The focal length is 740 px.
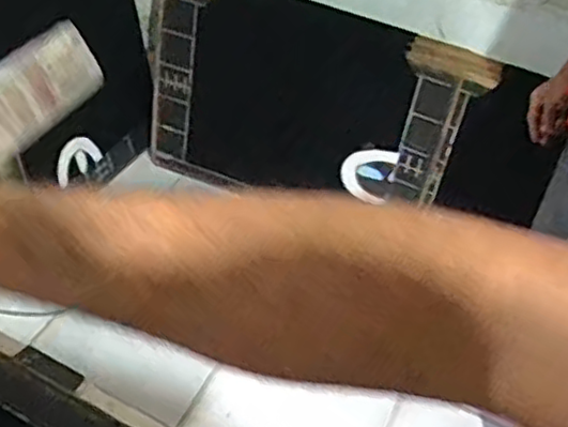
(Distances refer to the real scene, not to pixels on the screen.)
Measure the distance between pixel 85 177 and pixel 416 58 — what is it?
37.55 inches

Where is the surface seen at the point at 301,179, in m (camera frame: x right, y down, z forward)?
(0.048, -0.097, 2.088)

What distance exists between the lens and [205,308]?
29.9 centimetres

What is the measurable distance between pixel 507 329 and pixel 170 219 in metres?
0.137

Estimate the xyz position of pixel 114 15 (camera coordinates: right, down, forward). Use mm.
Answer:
(-463, -542, 1980)

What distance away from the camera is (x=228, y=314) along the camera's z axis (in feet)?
0.983

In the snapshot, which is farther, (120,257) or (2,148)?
(2,148)

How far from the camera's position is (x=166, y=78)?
204.0 cm

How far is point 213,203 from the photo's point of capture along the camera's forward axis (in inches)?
11.97

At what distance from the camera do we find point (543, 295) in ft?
0.930

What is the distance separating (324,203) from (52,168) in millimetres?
1806

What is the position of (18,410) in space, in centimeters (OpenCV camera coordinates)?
(-26.7, 19.8, 74.5)

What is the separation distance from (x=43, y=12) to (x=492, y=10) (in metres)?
1.092

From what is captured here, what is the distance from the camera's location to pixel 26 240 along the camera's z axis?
0.283 meters

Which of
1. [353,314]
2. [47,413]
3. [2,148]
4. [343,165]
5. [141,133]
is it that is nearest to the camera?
[353,314]

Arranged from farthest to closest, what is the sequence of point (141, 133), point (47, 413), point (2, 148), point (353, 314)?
point (141, 133), point (47, 413), point (2, 148), point (353, 314)

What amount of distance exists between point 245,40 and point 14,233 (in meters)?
1.673

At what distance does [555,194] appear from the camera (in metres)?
1.321

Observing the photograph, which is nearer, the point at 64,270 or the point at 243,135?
the point at 64,270

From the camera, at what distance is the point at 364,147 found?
1901mm

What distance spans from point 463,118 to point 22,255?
5.101 ft

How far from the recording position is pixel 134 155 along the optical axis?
217.6 cm
